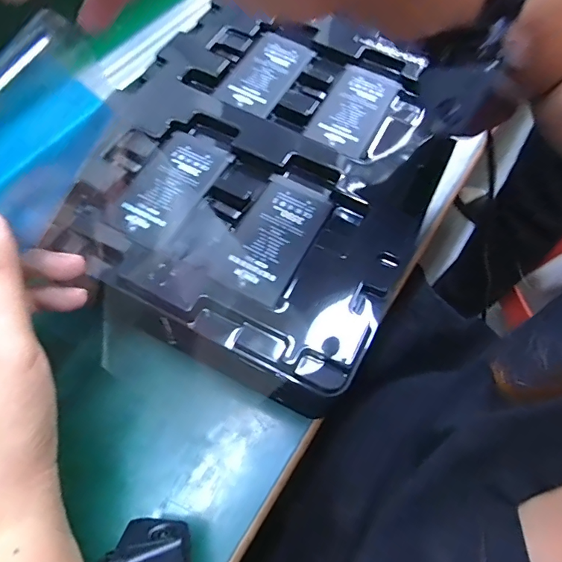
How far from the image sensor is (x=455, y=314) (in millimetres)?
508

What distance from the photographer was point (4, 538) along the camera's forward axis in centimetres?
15.6

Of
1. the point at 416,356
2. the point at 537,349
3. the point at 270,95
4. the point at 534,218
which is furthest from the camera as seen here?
the point at 534,218

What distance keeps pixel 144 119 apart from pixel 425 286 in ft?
1.242

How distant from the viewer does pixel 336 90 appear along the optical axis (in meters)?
0.322

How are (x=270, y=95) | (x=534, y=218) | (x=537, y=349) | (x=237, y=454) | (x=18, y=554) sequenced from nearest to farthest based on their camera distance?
1. (x=18, y=554)
2. (x=537, y=349)
3. (x=237, y=454)
4. (x=270, y=95)
5. (x=534, y=218)

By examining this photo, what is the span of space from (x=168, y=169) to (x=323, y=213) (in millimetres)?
102

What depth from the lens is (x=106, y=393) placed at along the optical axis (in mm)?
256

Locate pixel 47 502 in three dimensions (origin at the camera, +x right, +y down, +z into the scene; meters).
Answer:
(-0.091, 0.086, 0.170)

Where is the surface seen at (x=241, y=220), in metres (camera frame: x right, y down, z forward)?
(-0.023, -0.036, 0.262)

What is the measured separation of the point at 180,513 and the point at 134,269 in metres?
0.135

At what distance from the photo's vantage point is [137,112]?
0.291m

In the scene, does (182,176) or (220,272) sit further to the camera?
(182,176)

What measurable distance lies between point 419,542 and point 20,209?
26.4 cm

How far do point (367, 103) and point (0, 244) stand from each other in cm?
25.4

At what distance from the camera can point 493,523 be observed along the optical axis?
200mm

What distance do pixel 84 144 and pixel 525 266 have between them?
2.643 feet

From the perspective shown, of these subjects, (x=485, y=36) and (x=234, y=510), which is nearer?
(x=485, y=36)

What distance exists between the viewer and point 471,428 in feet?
0.712

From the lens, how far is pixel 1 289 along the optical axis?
0.531ft

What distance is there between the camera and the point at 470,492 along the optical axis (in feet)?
0.694

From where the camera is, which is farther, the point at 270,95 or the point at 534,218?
the point at 534,218

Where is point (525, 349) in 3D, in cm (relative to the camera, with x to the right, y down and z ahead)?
(13.1, 3.6, 23.3)
